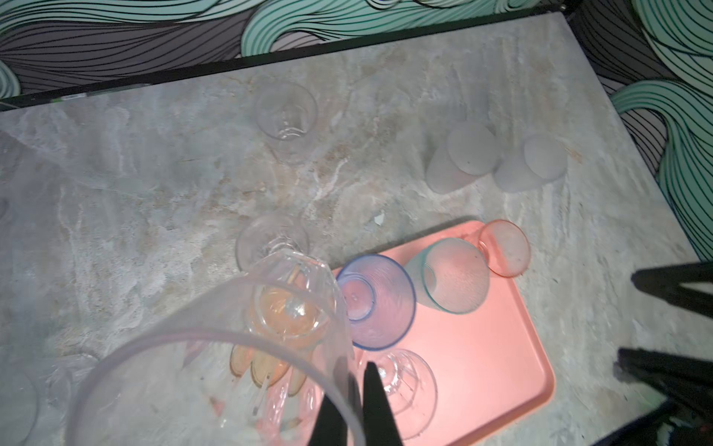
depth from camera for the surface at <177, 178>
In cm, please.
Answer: approx. 38 cm
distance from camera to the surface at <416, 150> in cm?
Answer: approx. 44 cm
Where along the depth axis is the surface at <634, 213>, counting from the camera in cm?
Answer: approx. 47 cm
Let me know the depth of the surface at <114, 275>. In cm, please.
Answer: approx. 34 cm
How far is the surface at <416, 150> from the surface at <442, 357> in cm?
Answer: approx. 32 cm
